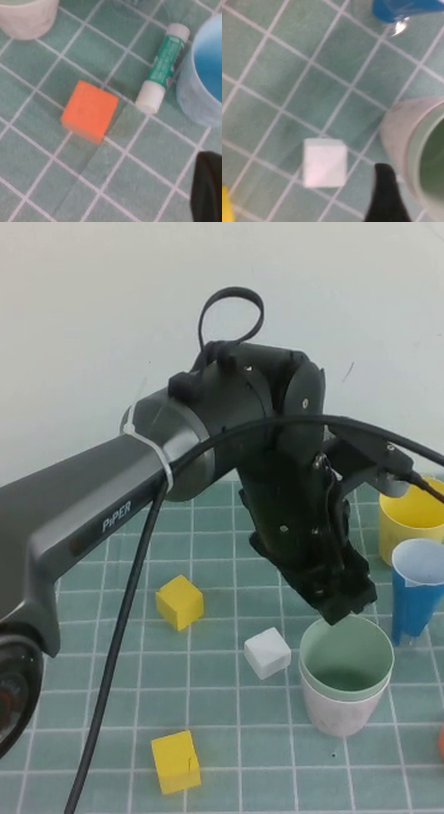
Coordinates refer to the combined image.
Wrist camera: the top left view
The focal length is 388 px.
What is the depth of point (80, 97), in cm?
32.6
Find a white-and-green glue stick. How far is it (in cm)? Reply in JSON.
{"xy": [162, 68], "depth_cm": 36.5}
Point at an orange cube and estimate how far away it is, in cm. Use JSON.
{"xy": [89, 112], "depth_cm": 32.2}
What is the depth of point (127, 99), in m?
0.36
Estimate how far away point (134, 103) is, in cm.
36.3
